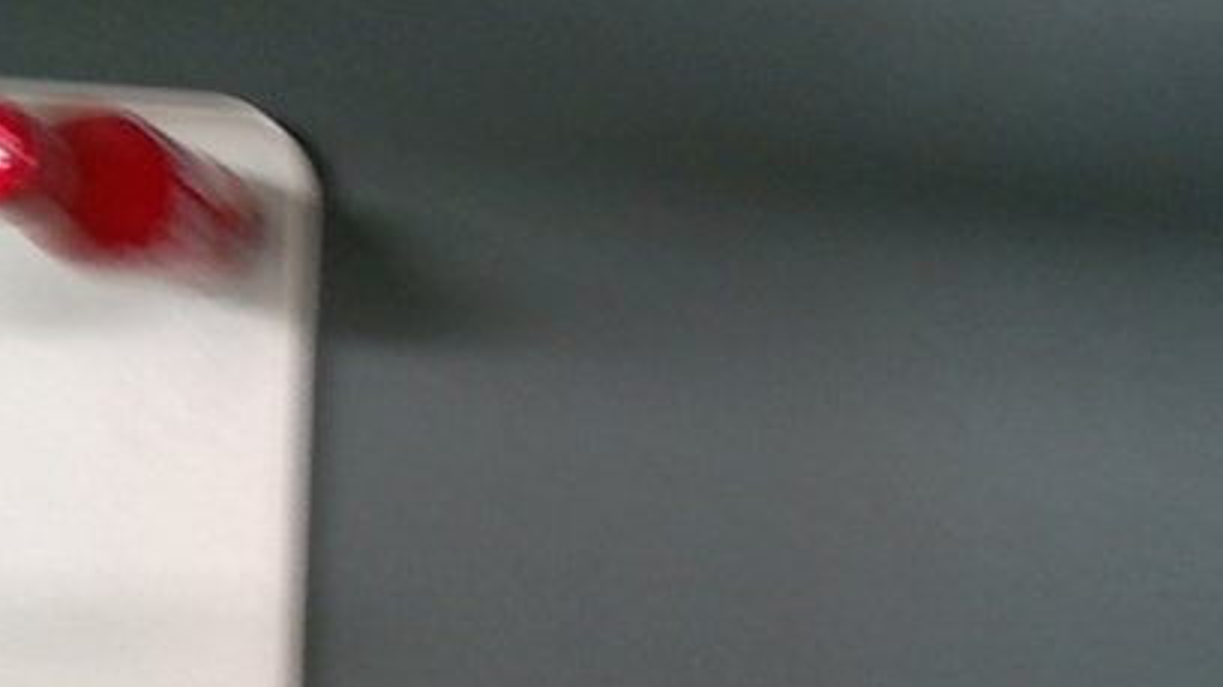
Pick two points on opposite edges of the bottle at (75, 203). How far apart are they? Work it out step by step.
True span ≈ 4.5 cm
Endpoints: (66, 258), (91, 110)
Span in the image = √((91 − 66)² + (258 − 110)²) = 150 px
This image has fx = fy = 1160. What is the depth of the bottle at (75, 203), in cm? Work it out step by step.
Depth = focal length × true span / span in the image = 1160 × 4.5 / 150 = 34.8 cm
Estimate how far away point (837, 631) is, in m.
0.499
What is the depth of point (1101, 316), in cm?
49.3
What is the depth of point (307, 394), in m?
0.471
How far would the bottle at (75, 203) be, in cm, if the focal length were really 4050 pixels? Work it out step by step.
Depth = focal length × true span / span in the image = 4050 × 4.5 / 150 = 121.5 cm
